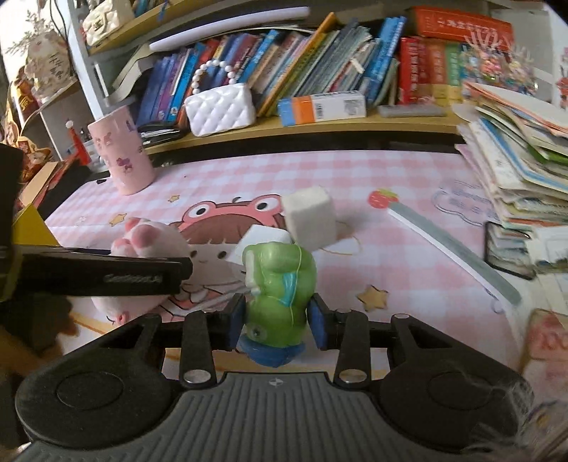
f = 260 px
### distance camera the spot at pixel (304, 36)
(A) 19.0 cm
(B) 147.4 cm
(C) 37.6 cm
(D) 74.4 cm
(C)

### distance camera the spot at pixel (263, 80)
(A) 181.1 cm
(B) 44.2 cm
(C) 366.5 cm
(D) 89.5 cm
(B)

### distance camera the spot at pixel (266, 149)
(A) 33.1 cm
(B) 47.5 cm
(B)

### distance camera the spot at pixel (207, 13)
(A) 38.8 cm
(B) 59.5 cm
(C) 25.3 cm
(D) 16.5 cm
(A)

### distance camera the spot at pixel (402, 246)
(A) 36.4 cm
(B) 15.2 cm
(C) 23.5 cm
(C)

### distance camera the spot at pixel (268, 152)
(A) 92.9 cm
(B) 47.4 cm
(B)

